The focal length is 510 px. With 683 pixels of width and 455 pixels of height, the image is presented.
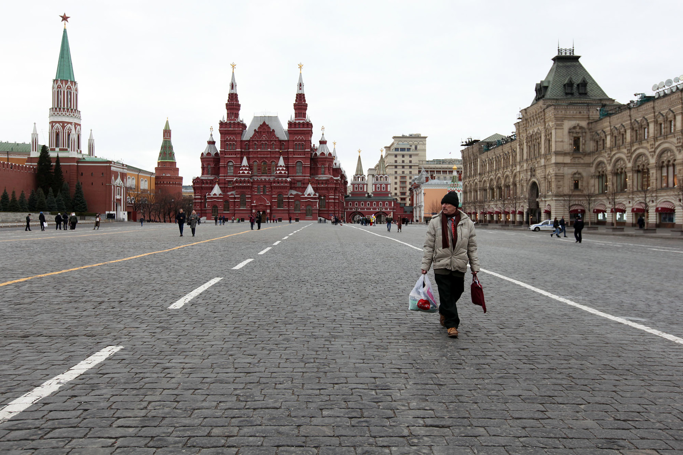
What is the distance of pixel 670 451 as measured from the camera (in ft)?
9.43

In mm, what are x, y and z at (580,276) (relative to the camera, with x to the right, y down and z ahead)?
(5107, 1053, 10797)

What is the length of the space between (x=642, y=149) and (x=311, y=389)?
55445 mm

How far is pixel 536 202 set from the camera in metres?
66.2

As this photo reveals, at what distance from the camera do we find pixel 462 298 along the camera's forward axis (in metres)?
8.02

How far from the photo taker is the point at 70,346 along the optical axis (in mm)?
4805

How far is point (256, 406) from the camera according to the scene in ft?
11.2

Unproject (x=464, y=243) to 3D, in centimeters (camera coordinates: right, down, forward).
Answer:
(137, 18, 562)

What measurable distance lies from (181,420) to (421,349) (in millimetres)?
2468

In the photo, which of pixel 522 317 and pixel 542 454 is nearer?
pixel 542 454

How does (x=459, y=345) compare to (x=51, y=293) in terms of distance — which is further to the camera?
(x=51, y=293)

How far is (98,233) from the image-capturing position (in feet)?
101

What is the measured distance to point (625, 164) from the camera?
5303 centimetres

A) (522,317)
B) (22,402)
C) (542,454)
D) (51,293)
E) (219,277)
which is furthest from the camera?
(219,277)

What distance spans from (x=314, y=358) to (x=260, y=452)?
1723 millimetres

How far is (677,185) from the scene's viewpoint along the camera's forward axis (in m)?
43.8

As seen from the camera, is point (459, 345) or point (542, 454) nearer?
point (542, 454)

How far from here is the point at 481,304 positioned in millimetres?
5602

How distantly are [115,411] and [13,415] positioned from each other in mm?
618

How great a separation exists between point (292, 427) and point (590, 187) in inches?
2527

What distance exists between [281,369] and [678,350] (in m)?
3.86

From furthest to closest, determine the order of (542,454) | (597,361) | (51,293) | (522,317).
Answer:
(51,293) > (522,317) > (597,361) > (542,454)

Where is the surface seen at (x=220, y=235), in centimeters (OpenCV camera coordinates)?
(-719, 47, 2989)
